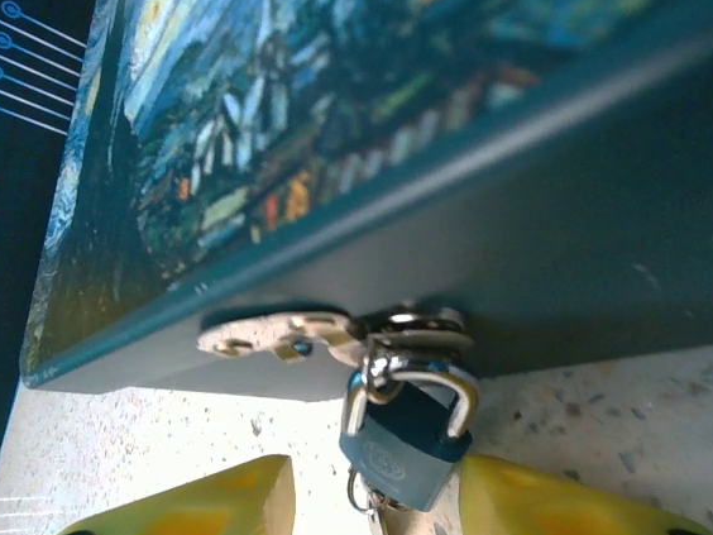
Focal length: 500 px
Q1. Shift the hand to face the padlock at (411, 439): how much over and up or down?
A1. right: 0.6 centimetres, up: 1.2 centimetres

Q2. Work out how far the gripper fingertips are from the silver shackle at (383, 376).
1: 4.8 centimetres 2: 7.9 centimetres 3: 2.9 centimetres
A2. 3: 2.9 centimetres

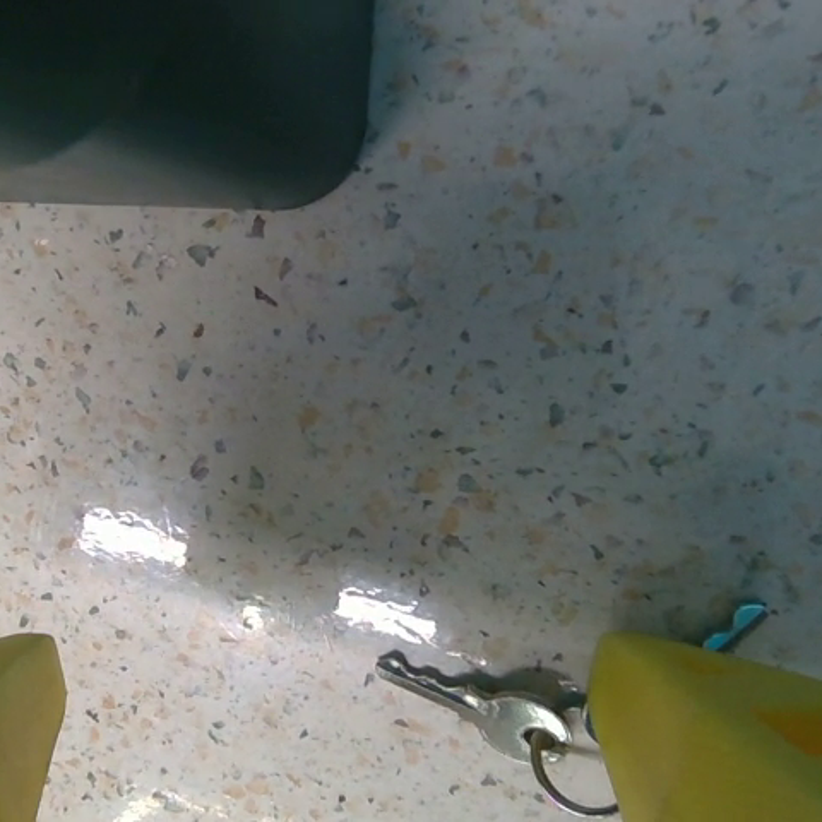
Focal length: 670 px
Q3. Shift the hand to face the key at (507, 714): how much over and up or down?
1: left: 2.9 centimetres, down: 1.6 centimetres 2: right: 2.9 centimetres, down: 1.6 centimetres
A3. 2: right: 2.9 centimetres, down: 1.6 centimetres

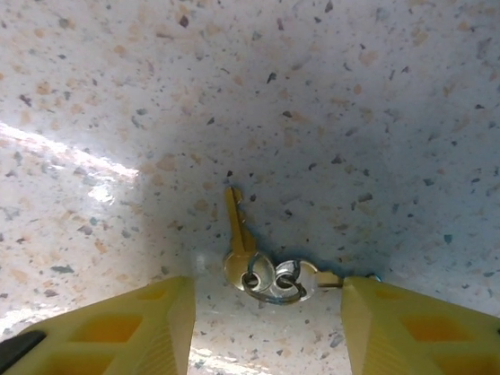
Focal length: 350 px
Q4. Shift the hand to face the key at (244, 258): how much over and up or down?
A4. left: 0.6 centimetres, up: 0.9 centimetres

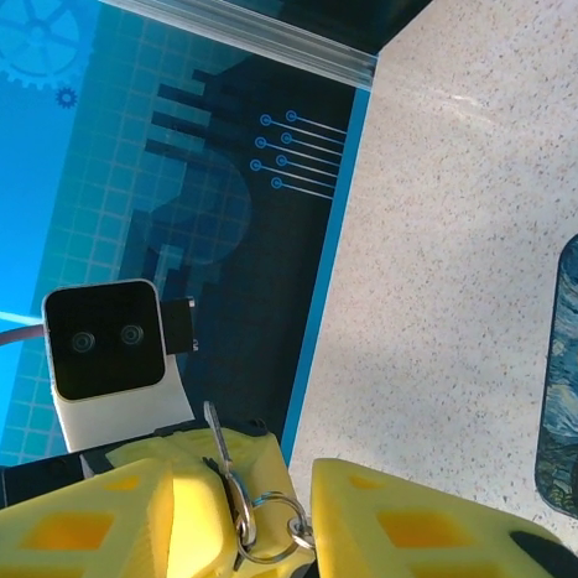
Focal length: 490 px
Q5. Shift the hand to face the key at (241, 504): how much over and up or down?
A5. right: 0.0 centimetres, down: 1.0 centimetres

